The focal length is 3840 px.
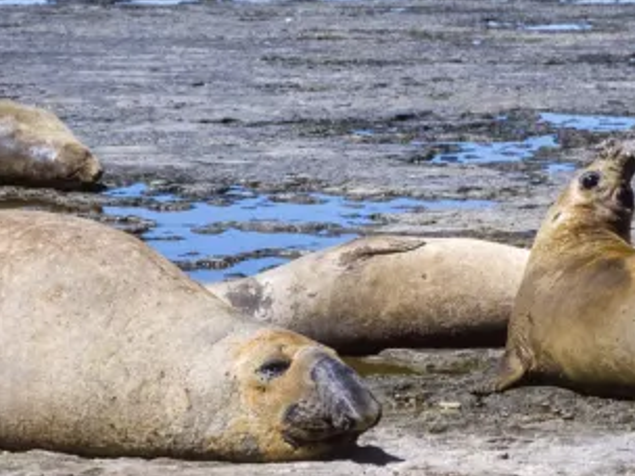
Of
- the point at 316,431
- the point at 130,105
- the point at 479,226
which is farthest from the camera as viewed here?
the point at 130,105

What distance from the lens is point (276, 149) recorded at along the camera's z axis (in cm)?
3071

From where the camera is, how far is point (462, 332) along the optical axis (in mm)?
17732

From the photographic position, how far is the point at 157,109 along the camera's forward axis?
121ft

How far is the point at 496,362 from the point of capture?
56.4ft

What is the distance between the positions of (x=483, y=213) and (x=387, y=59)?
24715 millimetres

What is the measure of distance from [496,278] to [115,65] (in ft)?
94.7

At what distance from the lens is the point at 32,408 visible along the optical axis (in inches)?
523

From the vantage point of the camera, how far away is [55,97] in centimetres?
3925

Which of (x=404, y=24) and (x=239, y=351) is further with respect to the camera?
(x=404, y=24)

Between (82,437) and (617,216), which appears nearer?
(82,437)

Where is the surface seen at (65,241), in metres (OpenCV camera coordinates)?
(-0.92, 0.01, 13.98)

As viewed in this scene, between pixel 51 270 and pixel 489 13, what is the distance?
54.3m

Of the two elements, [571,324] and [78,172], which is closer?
[571,324]

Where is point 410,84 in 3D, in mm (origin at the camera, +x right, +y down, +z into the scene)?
(1014, -1676, 41911)

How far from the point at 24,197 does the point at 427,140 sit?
22.0 ft

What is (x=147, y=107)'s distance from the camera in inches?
1462

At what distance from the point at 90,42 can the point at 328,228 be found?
31183 mm

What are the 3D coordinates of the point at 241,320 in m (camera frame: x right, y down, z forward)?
(-0.27, 0.29, 13.54)

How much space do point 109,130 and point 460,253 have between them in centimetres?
1564

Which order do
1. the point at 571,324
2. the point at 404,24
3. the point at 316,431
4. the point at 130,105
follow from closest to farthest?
the point at 316,431 → the point at 571,324 → the point at 130,105 → the point at 404,24

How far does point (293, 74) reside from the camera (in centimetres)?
4405

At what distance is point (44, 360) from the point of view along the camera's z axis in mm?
13318
